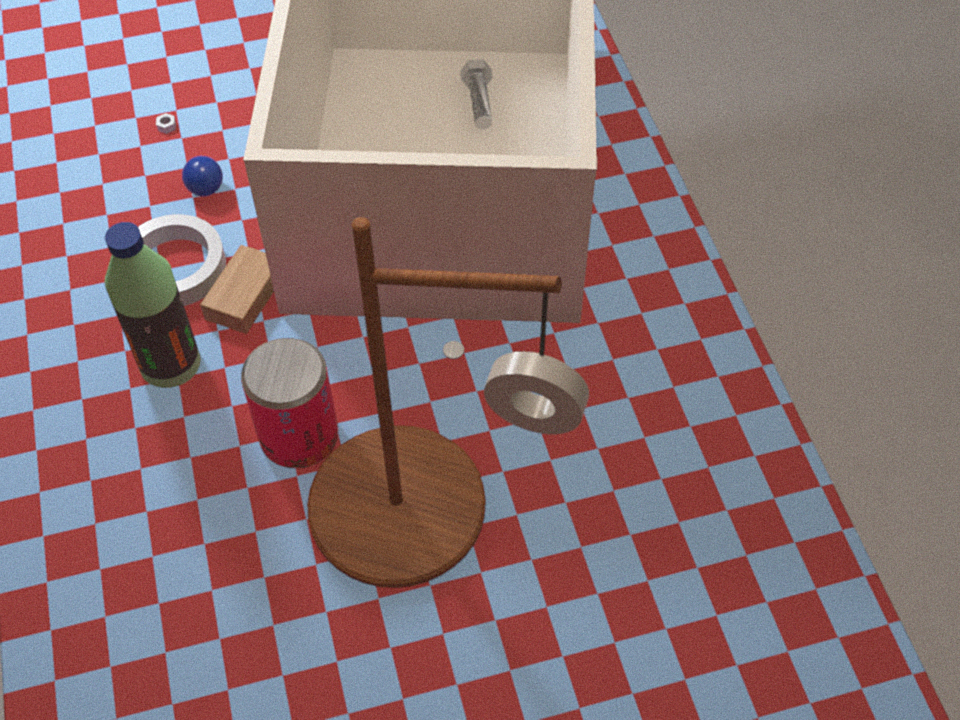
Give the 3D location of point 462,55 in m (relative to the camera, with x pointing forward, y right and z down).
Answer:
(1.442, -0.020, -0.355)

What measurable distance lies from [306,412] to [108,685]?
276mm

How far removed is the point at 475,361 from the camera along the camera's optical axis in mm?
1201

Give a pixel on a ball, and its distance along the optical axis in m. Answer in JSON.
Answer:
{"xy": [202, 176], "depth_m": 1.291}

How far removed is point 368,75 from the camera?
56.07 inches

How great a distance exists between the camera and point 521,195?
1076 mm

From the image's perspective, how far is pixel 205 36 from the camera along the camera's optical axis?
1.47 metres

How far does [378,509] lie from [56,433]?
0.32 m

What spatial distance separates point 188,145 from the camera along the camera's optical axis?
1.37 metres

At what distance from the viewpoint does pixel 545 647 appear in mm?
1036

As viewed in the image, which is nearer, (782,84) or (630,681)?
(630,681)

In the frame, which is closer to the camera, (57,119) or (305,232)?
(305,232)

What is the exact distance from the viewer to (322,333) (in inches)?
48.06

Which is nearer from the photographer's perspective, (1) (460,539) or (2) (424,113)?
(1) (460,539)

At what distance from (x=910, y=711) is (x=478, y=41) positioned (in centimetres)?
85.8

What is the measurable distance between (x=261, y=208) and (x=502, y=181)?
0.22 meters

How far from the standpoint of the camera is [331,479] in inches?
43.76

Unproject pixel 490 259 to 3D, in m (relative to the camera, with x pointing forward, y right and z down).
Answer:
(1.150, 0.010, -0.093)
